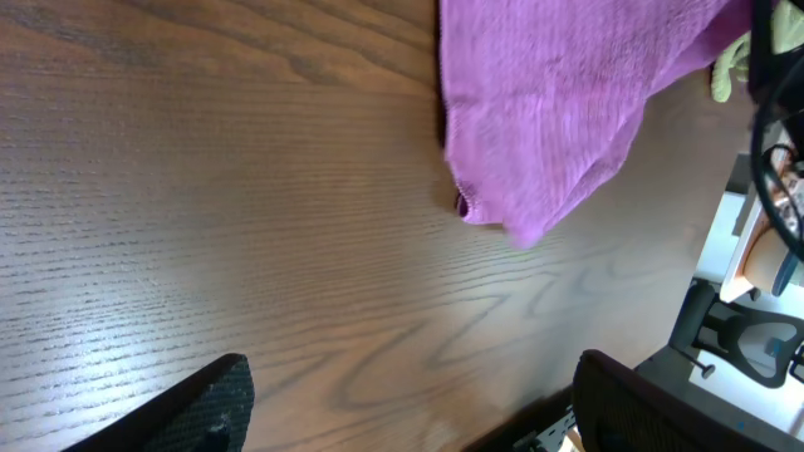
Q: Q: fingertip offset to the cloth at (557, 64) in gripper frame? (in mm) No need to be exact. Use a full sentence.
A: For the jaws to reach the cloth at (557, 64), they need to travel 120 millimetres to the right, 46 millimetres up and 275 millimetres forward.
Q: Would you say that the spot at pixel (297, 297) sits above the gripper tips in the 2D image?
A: Yes.
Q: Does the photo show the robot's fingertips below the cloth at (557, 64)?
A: Yes.
